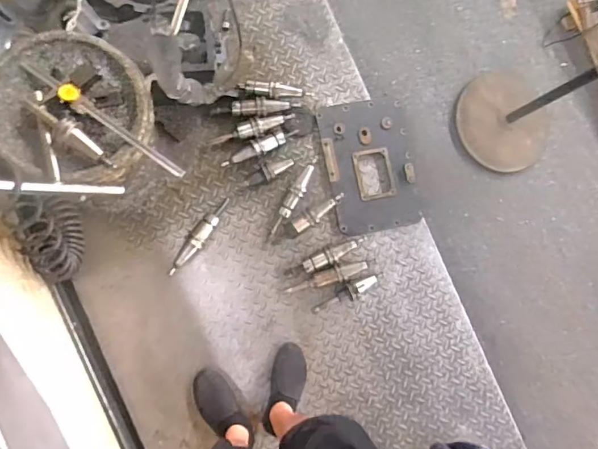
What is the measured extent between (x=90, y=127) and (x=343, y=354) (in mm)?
850

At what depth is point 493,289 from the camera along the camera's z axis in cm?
163.3

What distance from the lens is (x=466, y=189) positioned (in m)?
1.623

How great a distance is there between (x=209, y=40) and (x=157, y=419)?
955 millimetres

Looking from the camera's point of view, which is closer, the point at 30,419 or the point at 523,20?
the point at 30,419

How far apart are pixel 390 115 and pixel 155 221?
71.9 cm

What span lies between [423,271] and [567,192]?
78.9 cm

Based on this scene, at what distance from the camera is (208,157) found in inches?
49.23

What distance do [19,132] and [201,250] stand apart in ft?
1.648

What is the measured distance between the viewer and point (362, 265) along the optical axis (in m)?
1.257

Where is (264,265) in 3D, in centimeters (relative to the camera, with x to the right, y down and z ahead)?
(-9.5, 11.2, 124.5)

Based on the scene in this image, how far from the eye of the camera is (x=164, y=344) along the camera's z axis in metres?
1.192

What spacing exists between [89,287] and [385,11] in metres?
1.358

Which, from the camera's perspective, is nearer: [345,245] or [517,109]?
[345,245]

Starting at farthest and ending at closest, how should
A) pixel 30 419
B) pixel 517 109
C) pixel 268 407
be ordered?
pixel 517 109 → pixel 268 407 → pixel 30 419

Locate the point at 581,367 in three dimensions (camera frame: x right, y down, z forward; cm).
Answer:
(101.7, 51.5, 163.1)

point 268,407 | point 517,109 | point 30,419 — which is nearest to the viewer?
point 30,419

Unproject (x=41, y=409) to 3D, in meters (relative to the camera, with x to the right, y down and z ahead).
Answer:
(-0.447, 0.321, 0.786)

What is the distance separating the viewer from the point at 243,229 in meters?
1.248

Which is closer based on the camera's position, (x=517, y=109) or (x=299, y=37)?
(x=299, y=37)

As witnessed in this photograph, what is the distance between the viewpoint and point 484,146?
64.09 inches

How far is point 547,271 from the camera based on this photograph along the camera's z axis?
1.644 m

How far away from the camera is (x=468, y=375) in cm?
128.4
